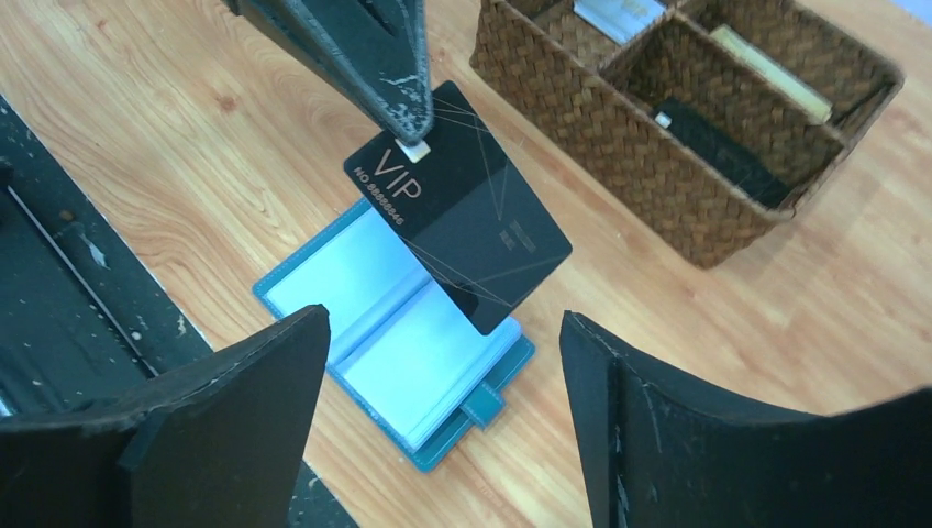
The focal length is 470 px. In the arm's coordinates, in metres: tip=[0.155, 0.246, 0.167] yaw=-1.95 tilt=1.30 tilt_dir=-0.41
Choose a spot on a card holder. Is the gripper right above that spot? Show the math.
Card holder: at (422, 371)
Going straight down, the gripper lands at: (427, 388)
Error right in the picture ≈ -0.003 m
Error up in the picture ≈ 0.011 m
Picture right, in the arm's axes = (cos(yaw), sin(yaw)) = (cos(-1.95), sin(-1.95)) = (-0.370, -0.929)
Picture up, in the arm's axes = (-sin(yaw), cos(yaw)) = (0.929, -0.370)
Move = error right × picture right + error up × picture up = -0.003 × (-0.370, -0.929) + 0.011 × (0.929, -0.370) = (0.011, -0.001) m
Goal = tip + move = (0.155, 0.246) + (0.011, -0.001) = (0.166, 0.245) m
Length of the move = √(0.011² + (-0.001)²) = 0.011 m
Lined up (within 0.02 m)? 0.011 < 0.02, so yes
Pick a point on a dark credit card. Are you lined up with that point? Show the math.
Dark credit card: at (457, 202)
Going straight down, the gripper lands at: (427, 388)
Error right in the picture ≈ 0.005 m
Error up in the picture ≈ 0.048 m
Picture right, in the arm's axes = (cos(yaw), sin(yaw)) = (cos(-1.95), sin(-1.95)) = (-0.370, -0.929)
Picture up, in the arm's axes = (-sin(yaw), cos(yaw)) = (0.929, -0.370)
Move = error right × picture right + error up × picture up = 0.005 × (-0.370, -0.929) + 0.048 × (0.929, -0.370) = (0.043, -0.022) m
Goal = tip + move = (0.155, 0.246) + (0.043, -0.022) = (0.198, 0.224) m
Length of the move = √(0.043² + (-0.022)²) = 0.048 m
Lined up (within 0.02 m)? 0.048 ≥ 0.02, so no
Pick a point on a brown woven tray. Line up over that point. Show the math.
Brown woven tray: at (584, 85)
Going straight down, the gripper lands at: (427, 388)
Error right in the picture ≈ 0.097 m
Error up in the picture ≈ 0.192 m
Picture right, in the arm's axes = (cos(yaw), sin(yaw)) = (cos(-1.95), sin(-1.95)) = (-0.370, -0.929)
Picture up, in the arm's axes = (-sin(yaw), cos(yaw)) = (0.929, -0.370)
Move = error right × picture right + error up × picture up = 0.097 × (-0.370, -0.929) + 0.192 × (0.929, -0.370) = (0.142, -0.161) m
Goal = tip + move = (0.155, 0.246) + (0.142, -0.161) = (0.297, 0.085) m
Length of the move = √(0.142² + (-0.161)²) = 0.215 m
Already lined up (within 0.02 m)? 0.215 ≥ 0.02, so no
